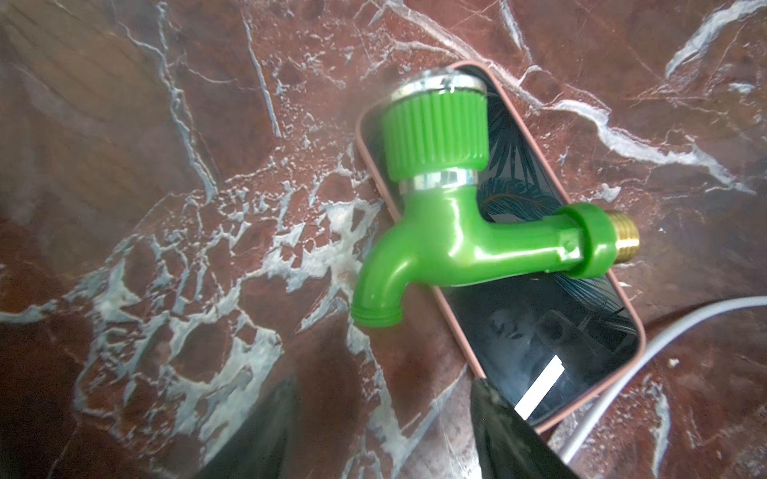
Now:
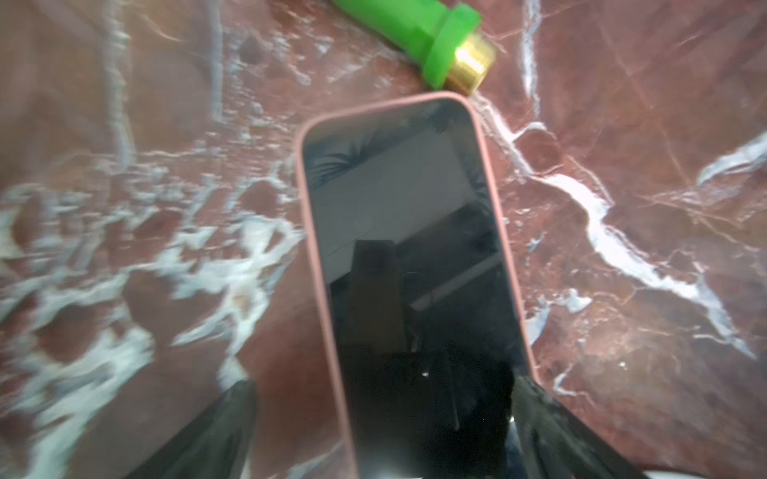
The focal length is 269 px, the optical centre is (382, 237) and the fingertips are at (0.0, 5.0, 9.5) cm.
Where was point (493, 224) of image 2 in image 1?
[530, 151]
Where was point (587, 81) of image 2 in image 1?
[559, 25]
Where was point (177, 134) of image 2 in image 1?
[248, 157]
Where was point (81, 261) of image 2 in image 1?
[194, 287]
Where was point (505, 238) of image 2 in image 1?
[543, 159]
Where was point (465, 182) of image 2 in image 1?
[491, 127]
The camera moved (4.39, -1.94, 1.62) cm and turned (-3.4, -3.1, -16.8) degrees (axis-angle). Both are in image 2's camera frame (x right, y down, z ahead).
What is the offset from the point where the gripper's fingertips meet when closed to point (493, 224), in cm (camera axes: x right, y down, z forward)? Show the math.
Same point in image 1: (530, 151)
Lens distortion: small
Corrected for the turn = (530, 151) rotated by (3.4, 3.1, 16.8) degrees = (574, 181)
Shift in x = 574 - 493 = 81 px
Pixels from centre = 574 - 382 = 192 px
Depth = (focal length * move right - pixels from centre * move ahead) / shift = (269 * 4.39 - 192 * 1.62) / 81 = (1180.91 - 311.04) / 81 = 869.87 / 81 = 10.7 cm
Right of the camera = (x - centre x) * depth / focal length = (493 - 382) * 10.7 / 269 = 4.4 cm
Down from the camera = (y - centre y) * depth / focal length = (224 - 237) * 10.7 / 269 = -0.5 cm
From the fingertips = (right, down, depth) - fingertips = (4.4, -0.5, 10.7) - (0.0, 5.0, 9.5) = (4.4, -5.5, 1.2) cm
If I closed now, would that point be between the fingertips? no
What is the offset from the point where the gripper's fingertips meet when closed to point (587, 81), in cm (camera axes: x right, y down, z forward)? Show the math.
Same point in image 1: (559, 25)
Lens distortion: small, but non-square pixels can throw off triangulation
Estimated depth ≈ 12.5 cm
Right of the camera ≈ 9.5 cm
Down from the camera ≈ -6.8 cm
From the fingertips = (right, down, depth) - fingertips = (9.5, -6.8, 12.5) - (0.0, 5.0, 9.5) = (9.5, -11.8, 3.0) cm
If I closed now, would that point be between the fingertips? no
